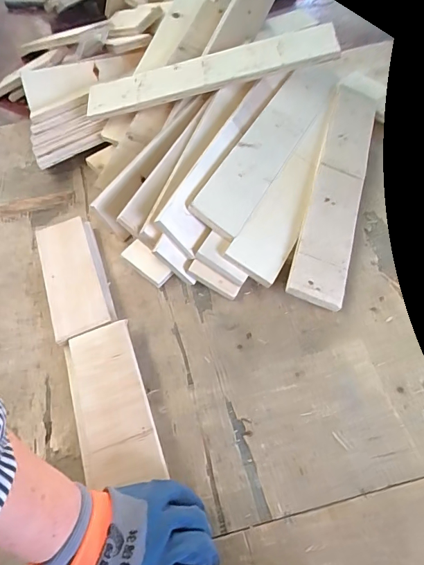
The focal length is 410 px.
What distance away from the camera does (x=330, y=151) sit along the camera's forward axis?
591 mm

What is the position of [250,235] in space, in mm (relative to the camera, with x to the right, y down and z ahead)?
(49, -59, 521)

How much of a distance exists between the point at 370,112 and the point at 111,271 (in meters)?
0.467

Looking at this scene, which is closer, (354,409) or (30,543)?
(30,543)

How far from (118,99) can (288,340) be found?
45.2 centimetres

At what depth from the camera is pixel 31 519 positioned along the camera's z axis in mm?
302

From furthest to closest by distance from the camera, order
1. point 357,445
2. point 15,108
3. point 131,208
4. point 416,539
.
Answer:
point 15,108 → point 131,208 → point 357,445 → point 416,539

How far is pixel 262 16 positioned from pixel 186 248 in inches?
18.22

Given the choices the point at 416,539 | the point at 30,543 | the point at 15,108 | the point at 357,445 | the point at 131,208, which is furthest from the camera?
the point at 15,108

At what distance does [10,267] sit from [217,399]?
1.250ft

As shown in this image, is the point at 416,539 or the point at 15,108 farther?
the point at 15,108

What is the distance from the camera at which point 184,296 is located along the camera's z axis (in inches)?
21.57

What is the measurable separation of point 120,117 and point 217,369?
438 millimetres

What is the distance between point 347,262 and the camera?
0.522 m

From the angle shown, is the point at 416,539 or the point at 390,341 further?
the point at 390,341

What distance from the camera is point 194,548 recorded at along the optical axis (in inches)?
13.14

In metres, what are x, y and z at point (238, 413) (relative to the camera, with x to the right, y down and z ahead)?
(0.030, 0.145, 0.454)

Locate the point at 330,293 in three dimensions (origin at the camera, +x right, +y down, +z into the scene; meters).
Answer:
(0.145, 0.013, 0.499)

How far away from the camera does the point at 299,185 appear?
22.26 inches

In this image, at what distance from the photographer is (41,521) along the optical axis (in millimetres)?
306

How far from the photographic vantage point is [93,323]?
1.657 feet

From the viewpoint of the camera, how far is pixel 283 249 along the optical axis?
526 millimetres

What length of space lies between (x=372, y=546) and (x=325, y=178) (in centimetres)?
43.3
